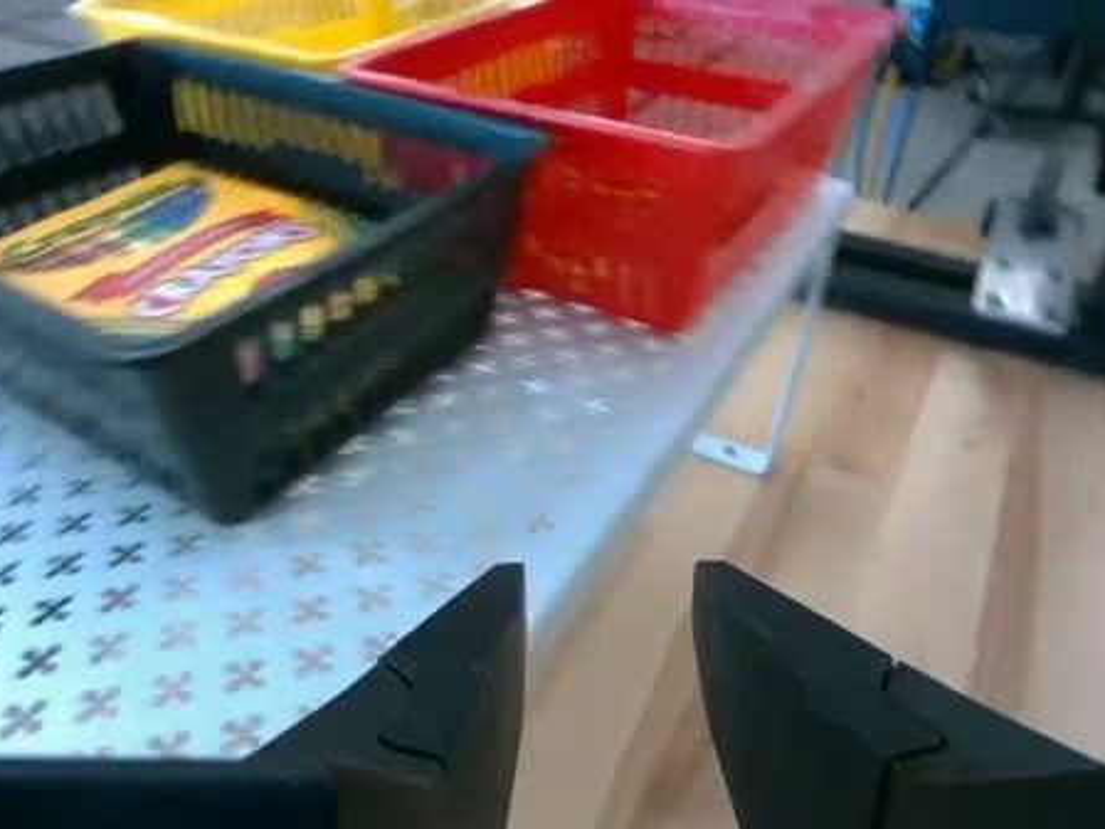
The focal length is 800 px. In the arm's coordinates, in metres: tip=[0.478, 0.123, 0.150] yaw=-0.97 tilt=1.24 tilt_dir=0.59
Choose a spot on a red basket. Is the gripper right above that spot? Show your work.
Red basket: pixel (691, 94)
Going straight down, the gripper lands at: (603, 709)
Offset right in the image ≈ 0.048 m
Offset up in the image ≈ 0.247 m
Image right, in the arm's axes = (cos(yaw), sin(yaw)) = (cos(-0.97), sin(-0.97)) = (0.565, -0.825)
Image up, in the arm's axes = (-sin(yaw), cos(yaw)) = (0.825, 0.565)
Move = offset right × image right + offset up × image up = 0.048 × (0.565, -0.825) + 0.247 × (0.825, 0.565) = (0.231, 0.100) m
Target = tip + move = (0.478, 0.123) + (0.231, 0.100) = (0.709, 0.223) m
Distance to move = √(0.231² + 0.100²) = 0.252 m
Lined up (within 0.02 m)? 0.252 ≥ 0.02, so no
